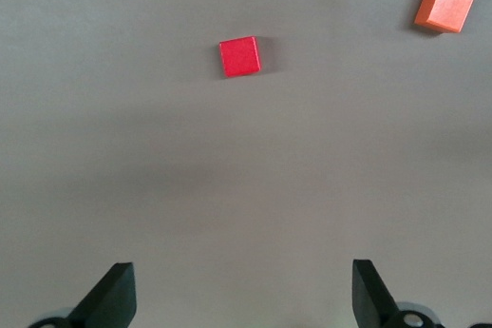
Still short of the red block seen at x=239, y=52 after the jaws advance 50 centimeters straight ahead? Reply YES or NO.

NO

